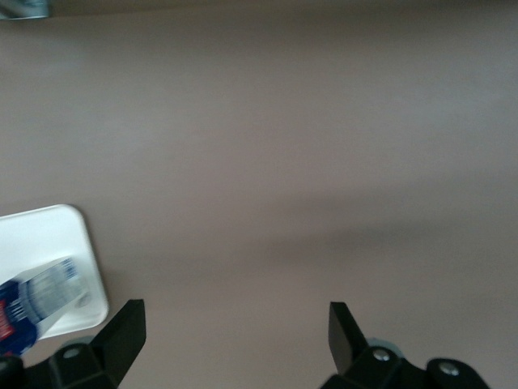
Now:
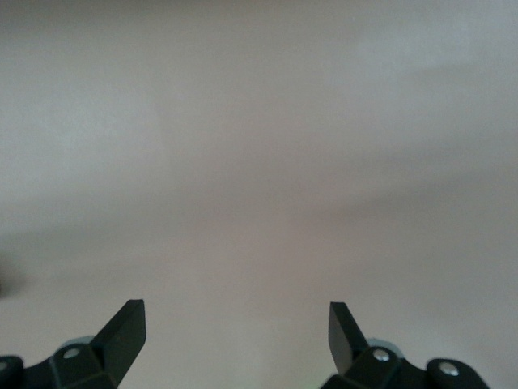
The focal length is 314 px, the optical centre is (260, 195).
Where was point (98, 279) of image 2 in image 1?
[216, 309]
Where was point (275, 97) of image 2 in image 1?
[423, 138]
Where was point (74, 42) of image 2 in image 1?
[239, 67]
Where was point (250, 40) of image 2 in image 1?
[407, 83]
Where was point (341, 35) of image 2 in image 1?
[491, 86]
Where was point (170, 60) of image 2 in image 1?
[329, 93]
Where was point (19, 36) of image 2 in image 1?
[188, 57]
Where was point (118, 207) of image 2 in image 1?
[252, 233]
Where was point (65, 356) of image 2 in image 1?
on the gripper
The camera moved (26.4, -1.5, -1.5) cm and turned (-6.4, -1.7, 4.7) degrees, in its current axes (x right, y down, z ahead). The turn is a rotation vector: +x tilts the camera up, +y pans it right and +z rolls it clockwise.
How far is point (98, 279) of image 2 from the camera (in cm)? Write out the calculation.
Same point in image 1: (216, 309)
Lens distortion: small
Corrected for the turn = (216, 309) rotated by (6.4, 1.7, -4.7) degrees = (234, 273)
Shift in x = 234 − 98 = 136 px
Pixels from centre = 234 − 260 = -26 px
Depth = (focal length × move right − pixels from centre × move ahead) ÷ shift = (314 × 26.4 − (-26) × (-1.5)) ÷ 136 = (8289.6 − 39) ÷ 136 = 8250.6 ÷ 136 = 60.7 cm
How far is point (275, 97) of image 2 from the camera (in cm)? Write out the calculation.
Same point in image 1: (423, 138)
Lens distortion: small
Corrected for the turn = (423, 138) rotated by (6.4, 1.7, -4.7) degrees = (433, 85)
Shift in x = 433 − 275 = 158 px
Pixels from centre = 433 − 260 = 173 px
Depth = (focal length × move right − pixels from centre × move ahead) ÷ shift = (314 × 26.4 − 173 × (-1.5)) ÷ 158 = (8289.6 − (-259.5)) ÷ 158 = 8549.1 ÷ 158 = 54.1 cm
